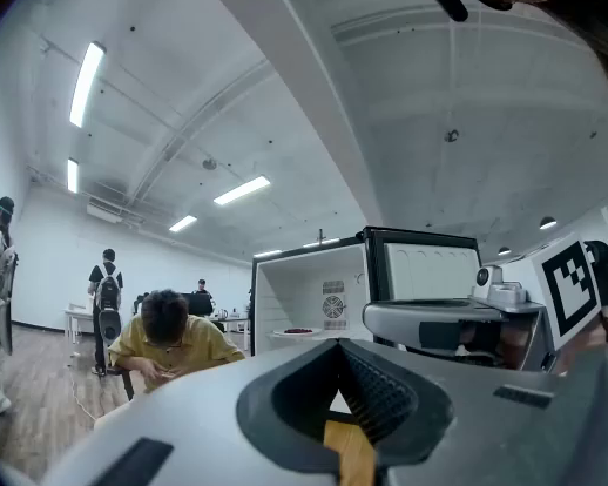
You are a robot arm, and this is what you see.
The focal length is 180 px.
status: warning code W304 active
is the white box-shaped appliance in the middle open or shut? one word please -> open
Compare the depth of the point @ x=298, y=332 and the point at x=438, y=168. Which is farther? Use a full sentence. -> Between the point @ x=298, y=332 and the point at x=438, y=168, the greater distance from the camera belongs to the point at x=438, y=168.
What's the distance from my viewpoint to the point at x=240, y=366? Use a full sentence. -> The depth of the point at x=240, y=366 is 0.07 m.
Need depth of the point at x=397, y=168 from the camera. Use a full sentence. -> The point at x=397, y=168 lies at roughly 2.72 m from the camera.
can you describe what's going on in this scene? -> it's a wide fisheye view of a big white room with a wood-look floor and long ceiling lights, seen over a grey gripper. a person in a yellow top sits with their head down on the left, with a few other people further back. a white box-shaped appliance stands in the middle, and a second grey device with a black and white marker is on the right.
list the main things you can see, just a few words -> gripper, people, white appliance, black and white marker, ceiling lights, backpack
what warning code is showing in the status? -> the warning code is W304.
